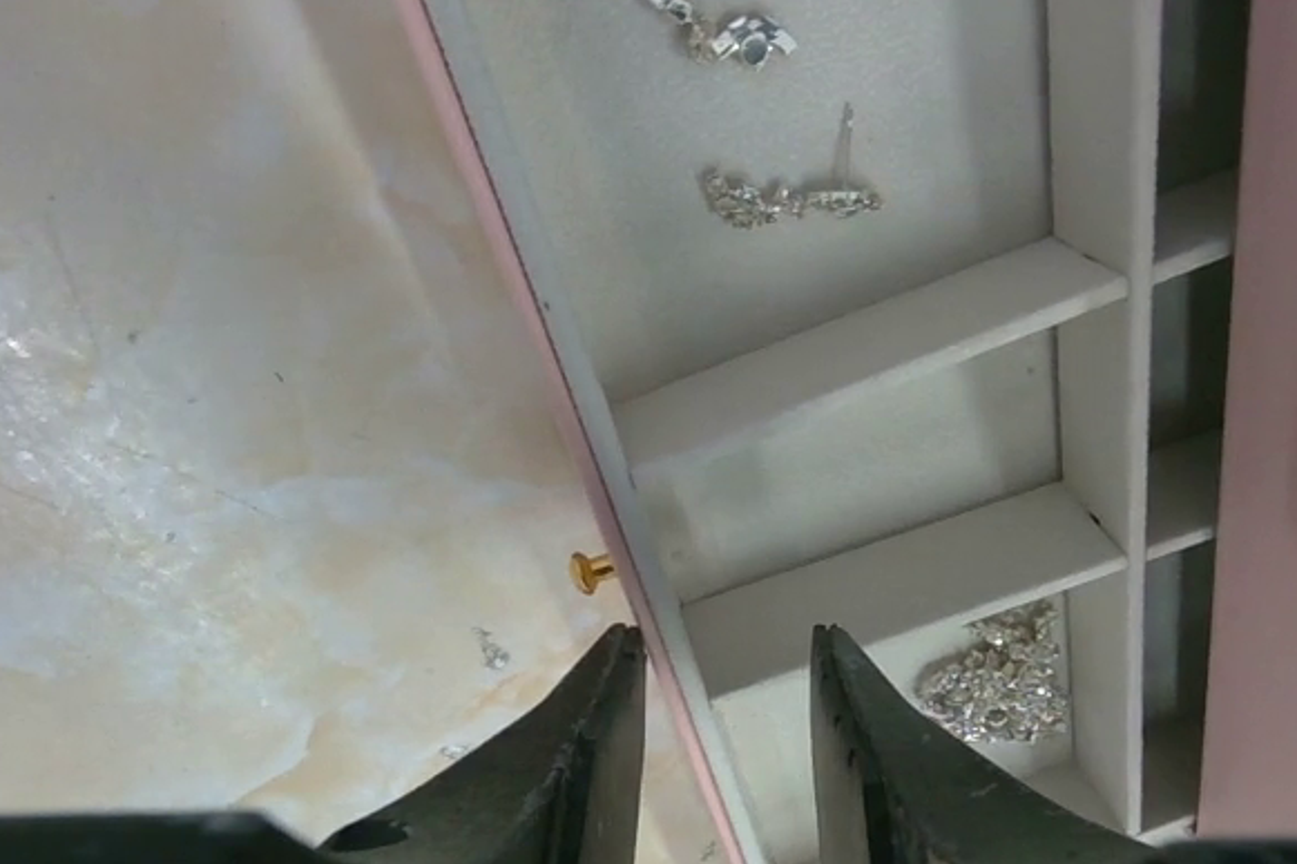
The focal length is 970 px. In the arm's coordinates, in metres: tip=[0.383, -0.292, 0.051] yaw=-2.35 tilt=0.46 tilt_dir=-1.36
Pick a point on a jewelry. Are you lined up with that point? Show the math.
Jewelry: pixel (748, 39)
Where the gripper would land: (684, 556)
Offset right in the picture ≈ 0.008 m
Offset up in the picture ≈ 0.084 m
Picture right, in the arm's axes = (cos(yaw), sin(yaw)) = (cos(-2.35), sin(-2.35)) = (-0.703, -0.711)
Picture up, in the arm's axes = (-sin(yaw), cos(yaw)) = (0.711, -0.703)
Move = offset right * picture right + offset up * picture up = 0.008 * (-0.703, -0.711) + 0.084 * (0.711, -0.703) = (0.054, -0.065) m
New position = tip + move = (0.383, -0.292) + (0.054, -0.065) = (0.437, -0.357) m
Length of the move = sqrt(0.054^2 + (-0.065)^2) = 0.085 m
Lined up (within 0.02 m)? 0.085 >= 0.02, so no
